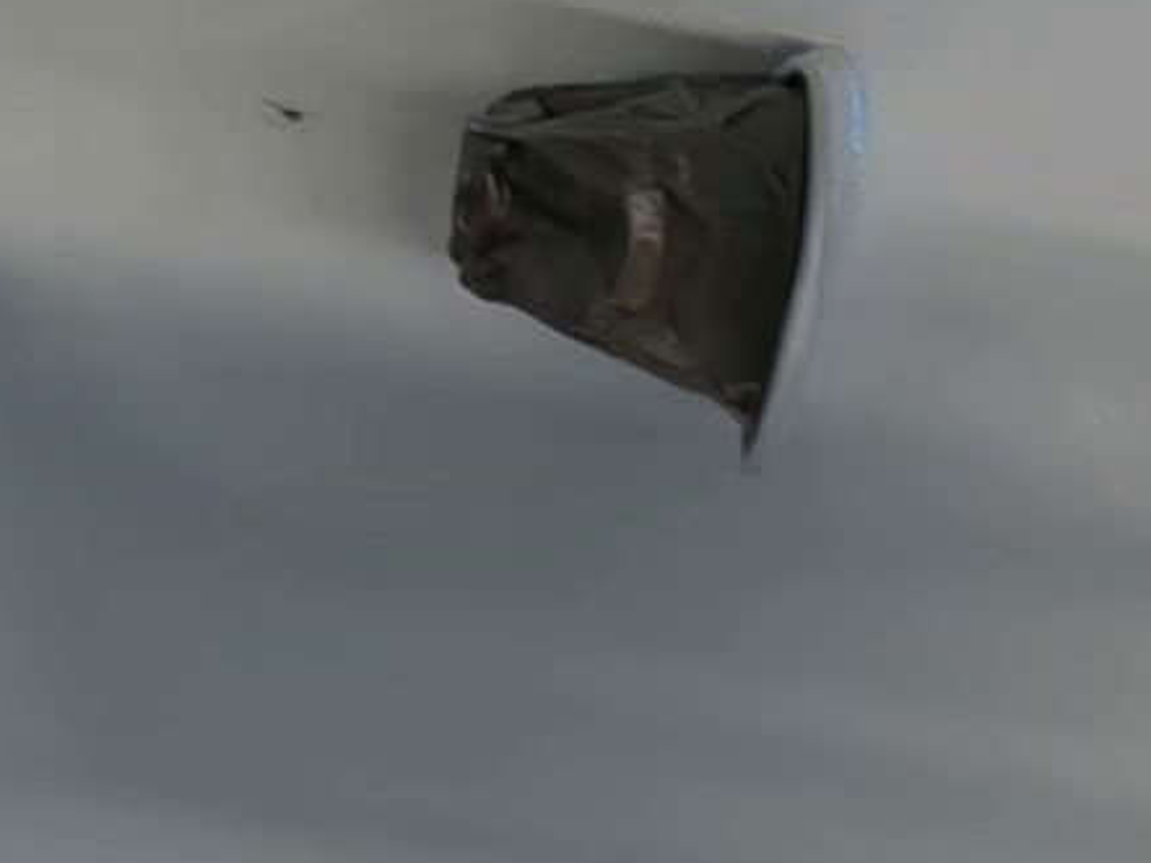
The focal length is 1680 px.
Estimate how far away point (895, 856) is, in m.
0.170
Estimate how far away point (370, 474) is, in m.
0.148
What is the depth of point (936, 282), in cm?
13.8
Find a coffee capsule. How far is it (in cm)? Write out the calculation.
Position in the image: (648, 232)
Edges: (461, 155), (831, 268)
Span in the image = √((831 - 461)² + (268 - 155)²) = 387 px
True span ≈ 2.6 cm
Distance = focal length · true span / span in the image = 1680 · 2.6 / 387 = 11.3 cm
